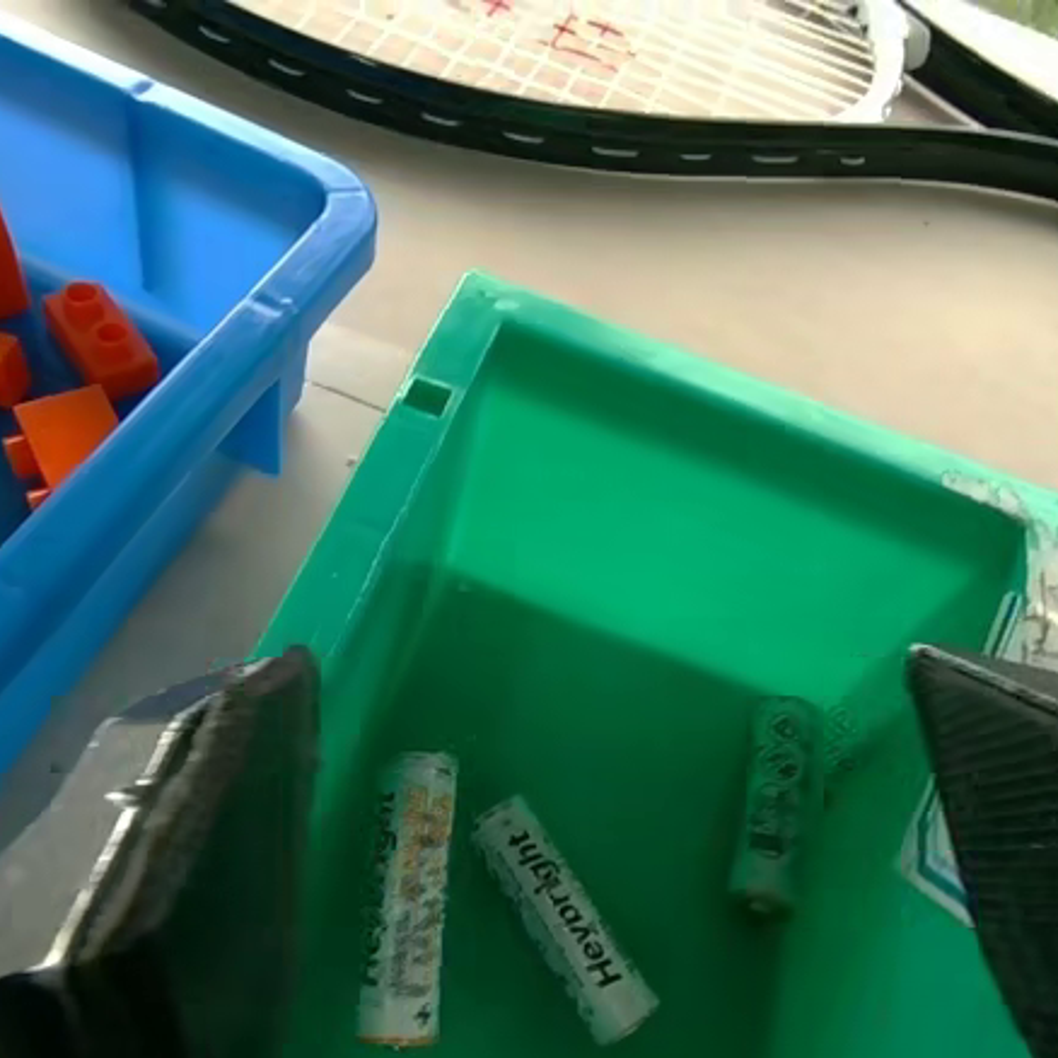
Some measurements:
What would a ruler say the battery at x=576, y=943 is, lengthwise (cm)? No need to be exact. Number only.
5
How far is the green bin from me, looking through this camera (cm)? No need to be exact. Number only.
21
Need depth of the battery at x=576, y=943 from the camera. [cm] No need to be exact. Number only.
18
